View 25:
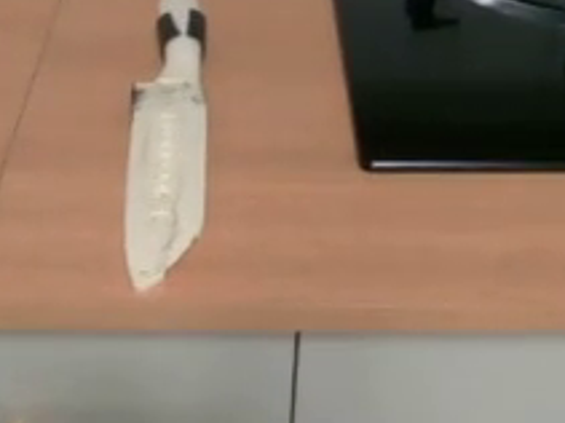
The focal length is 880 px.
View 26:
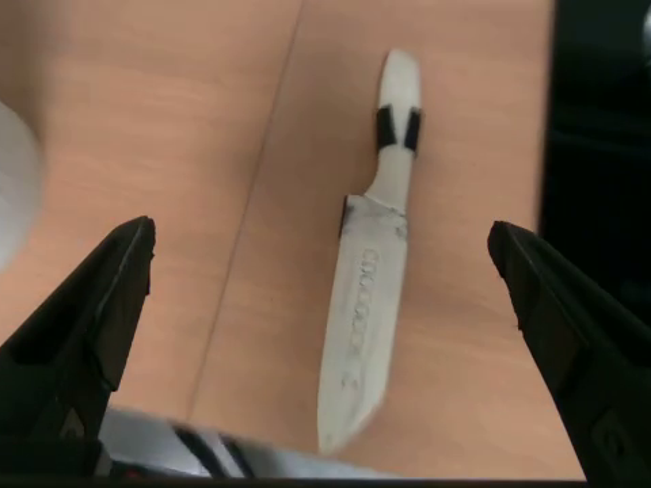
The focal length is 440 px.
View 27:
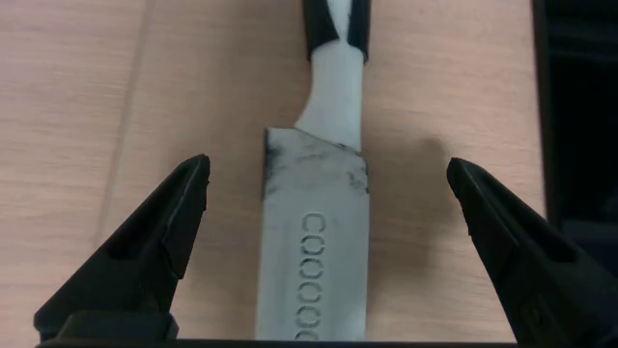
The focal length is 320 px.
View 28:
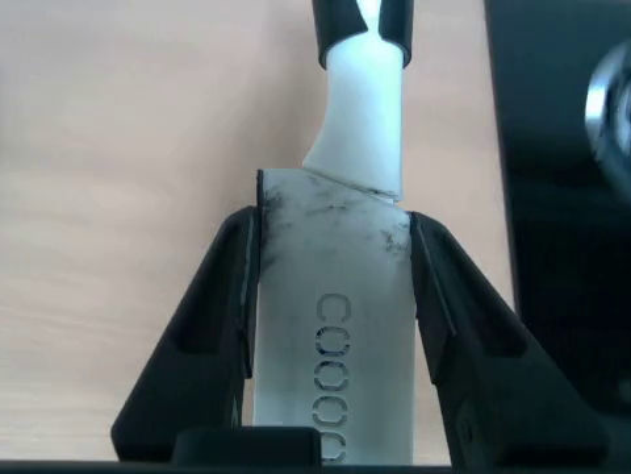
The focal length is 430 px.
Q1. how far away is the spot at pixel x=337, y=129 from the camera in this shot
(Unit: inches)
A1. The camera is 4.8 in from the spot at pixel x=337, y=129.

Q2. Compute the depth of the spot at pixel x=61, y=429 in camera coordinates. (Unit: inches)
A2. Close to 9.3 in.

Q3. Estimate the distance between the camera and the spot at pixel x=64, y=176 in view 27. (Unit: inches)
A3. About 5.8 in.

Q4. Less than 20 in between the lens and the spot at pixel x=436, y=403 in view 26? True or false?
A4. true

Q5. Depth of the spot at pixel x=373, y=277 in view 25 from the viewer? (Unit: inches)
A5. About 16.6 in.

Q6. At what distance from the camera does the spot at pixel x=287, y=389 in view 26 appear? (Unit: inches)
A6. About 11.0 in.

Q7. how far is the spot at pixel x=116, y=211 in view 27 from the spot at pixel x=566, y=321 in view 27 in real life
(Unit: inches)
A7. That's roughly 6.5 in.

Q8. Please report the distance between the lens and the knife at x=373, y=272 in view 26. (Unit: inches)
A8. Maybe 11.4 in.

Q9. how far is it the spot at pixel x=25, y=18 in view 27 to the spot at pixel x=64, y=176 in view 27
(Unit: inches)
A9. 3.5 in or so.

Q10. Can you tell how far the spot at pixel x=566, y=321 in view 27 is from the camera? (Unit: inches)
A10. Its depth is about 2.6 in.

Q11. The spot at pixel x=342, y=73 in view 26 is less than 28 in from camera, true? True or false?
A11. true

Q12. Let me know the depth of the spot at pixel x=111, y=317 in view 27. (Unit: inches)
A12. The camera is 2.2 in from the spot at pixel x=111, y=317 in view 27.

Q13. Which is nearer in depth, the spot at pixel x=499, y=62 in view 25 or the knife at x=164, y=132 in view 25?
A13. the knife at x=164, y=132 in view 25

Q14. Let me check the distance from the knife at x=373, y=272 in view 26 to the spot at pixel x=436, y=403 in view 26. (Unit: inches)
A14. approx 3.6 in

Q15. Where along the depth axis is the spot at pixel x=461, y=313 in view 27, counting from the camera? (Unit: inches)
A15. The camera is 5.7 in from the spot at pixel x=461, y=313 in view 27.

